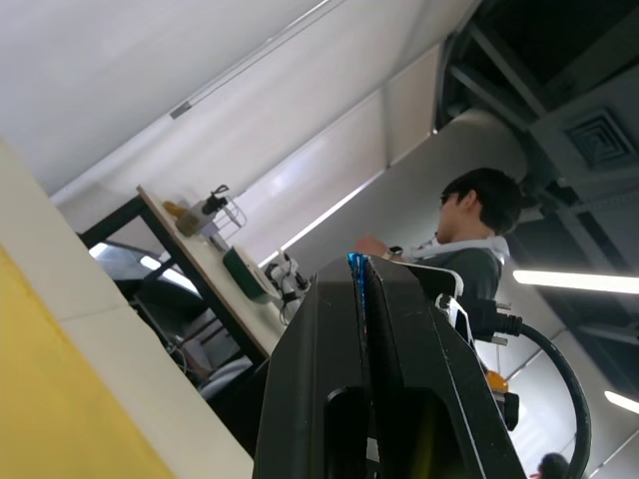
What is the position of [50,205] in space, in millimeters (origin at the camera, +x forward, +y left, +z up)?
(644, 447, 53)

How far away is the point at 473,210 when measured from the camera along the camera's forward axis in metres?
1.109

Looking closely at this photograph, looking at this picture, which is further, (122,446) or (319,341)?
(122,446)

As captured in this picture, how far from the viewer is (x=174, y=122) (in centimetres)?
139.0

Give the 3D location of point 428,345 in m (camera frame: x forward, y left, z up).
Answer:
(0.064, -0.018, -0.018)

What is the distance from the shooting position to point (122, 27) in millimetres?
997

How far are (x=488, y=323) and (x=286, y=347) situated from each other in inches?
5.97

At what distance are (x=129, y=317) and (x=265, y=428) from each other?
64.6 cm

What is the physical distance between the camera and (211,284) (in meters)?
1.253

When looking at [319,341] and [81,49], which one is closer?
[319,341]

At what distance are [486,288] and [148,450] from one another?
0.787m

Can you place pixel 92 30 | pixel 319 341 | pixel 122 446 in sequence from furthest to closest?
pixel 92 30 → pixel 122 446 → pixel 319 341

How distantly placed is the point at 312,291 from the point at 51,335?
1.377 feet

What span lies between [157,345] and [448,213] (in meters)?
0.859

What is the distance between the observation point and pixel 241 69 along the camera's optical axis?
1385 millimetres

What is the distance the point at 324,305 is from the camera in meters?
0.073

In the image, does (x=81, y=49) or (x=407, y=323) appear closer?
(x=407, y=323)

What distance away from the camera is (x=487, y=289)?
3.058ft

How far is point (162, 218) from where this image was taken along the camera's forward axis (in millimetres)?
1256

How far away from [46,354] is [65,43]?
0.894 metres

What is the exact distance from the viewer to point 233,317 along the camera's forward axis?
4.121 feet

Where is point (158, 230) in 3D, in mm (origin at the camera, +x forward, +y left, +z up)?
(1250, 516, 23)

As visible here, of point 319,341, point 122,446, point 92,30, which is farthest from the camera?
point 92,30
